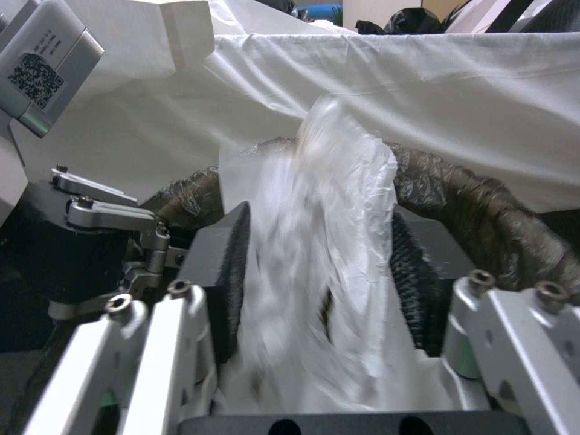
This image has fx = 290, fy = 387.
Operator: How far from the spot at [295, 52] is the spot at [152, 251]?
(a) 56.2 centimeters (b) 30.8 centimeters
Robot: (b) 30.8 centimeters
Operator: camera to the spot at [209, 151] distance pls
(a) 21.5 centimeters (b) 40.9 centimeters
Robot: (b) 40.9 centimeters
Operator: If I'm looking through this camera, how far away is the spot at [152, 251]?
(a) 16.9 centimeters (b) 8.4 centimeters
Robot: (a) 16.9 centimeters
